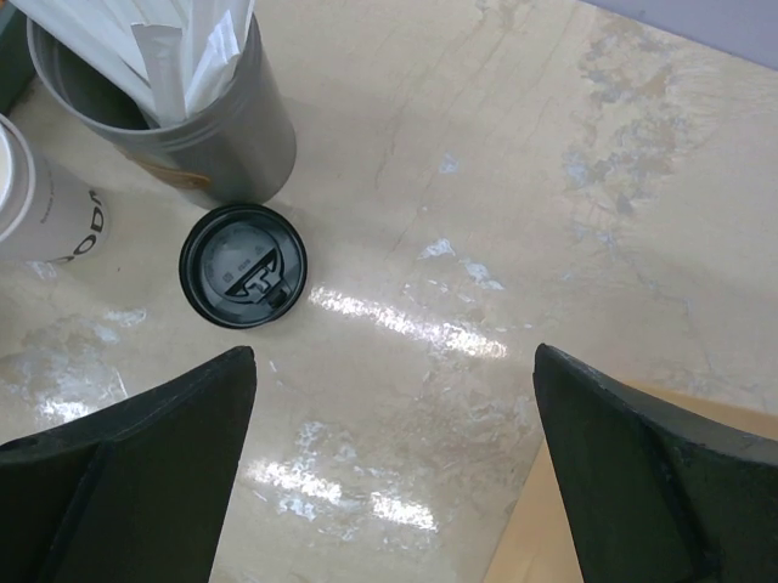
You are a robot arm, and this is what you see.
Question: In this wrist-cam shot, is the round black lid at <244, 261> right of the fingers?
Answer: no

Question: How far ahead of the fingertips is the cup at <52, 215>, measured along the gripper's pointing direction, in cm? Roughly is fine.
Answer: Along the gripper's pointing direction, the cup at <52, 215> lies ahead of the fingertips by 14 cm.

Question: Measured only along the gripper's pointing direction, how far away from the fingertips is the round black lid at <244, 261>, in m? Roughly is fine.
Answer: The remaining forward travel before the fingers are even with the round black lid at <244, 261> is 0.17 m.

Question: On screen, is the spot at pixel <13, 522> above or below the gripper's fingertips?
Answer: In the 2D image, the spot at pixel <13, 522> is below the gripper's fingertips.

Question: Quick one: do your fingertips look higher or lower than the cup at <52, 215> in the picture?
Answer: In the picture, the fingertips appear lower than the cup at <52, 215>.

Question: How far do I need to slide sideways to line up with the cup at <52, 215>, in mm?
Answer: To line the gripper up with the cup at <52, 215>, it needs to move 210 mm to the left.

